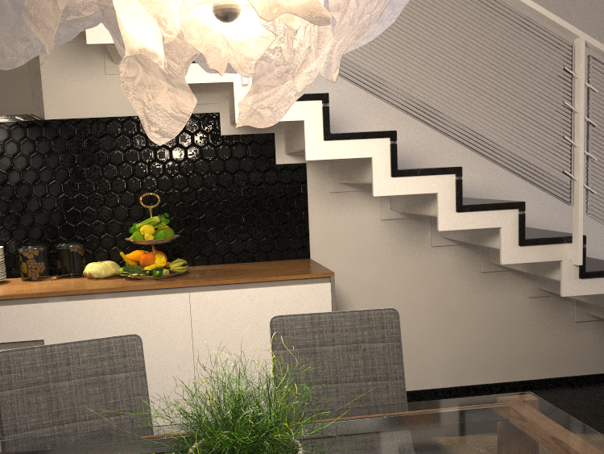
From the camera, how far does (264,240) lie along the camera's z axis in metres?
3.97

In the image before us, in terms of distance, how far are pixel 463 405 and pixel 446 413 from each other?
85mm

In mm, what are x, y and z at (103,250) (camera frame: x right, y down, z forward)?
(-1077, 126, 3814)

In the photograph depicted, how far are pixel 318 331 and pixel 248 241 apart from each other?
1.70 m

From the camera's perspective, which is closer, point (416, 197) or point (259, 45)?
point (259, 45)

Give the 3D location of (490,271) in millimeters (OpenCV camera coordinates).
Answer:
(1093, 261, 4220)

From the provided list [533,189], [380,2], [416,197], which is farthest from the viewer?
[533,189]

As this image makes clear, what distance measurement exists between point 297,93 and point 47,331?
7.43 ft

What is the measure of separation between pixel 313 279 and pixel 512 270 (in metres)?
1.44

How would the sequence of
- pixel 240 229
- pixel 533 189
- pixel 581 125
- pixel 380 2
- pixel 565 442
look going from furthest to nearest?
pixel 533 189, pixel 240 229, pixel 581 125, pixel 565 442, pixel 380 2

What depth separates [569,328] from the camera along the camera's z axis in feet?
14.3

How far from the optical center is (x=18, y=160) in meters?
3.70

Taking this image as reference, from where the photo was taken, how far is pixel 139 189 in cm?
383

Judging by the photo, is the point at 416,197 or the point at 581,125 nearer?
the point at 581,125

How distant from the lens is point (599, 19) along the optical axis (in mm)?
4256

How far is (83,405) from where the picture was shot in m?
2.02

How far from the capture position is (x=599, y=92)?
3.26 meters

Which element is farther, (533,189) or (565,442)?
(533,189)

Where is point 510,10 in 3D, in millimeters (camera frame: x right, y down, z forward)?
(881, -914, 3156)

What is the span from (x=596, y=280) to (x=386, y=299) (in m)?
1.17

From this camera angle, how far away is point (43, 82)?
3.72 meters

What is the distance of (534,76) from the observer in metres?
3.20

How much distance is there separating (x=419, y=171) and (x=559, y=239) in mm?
732
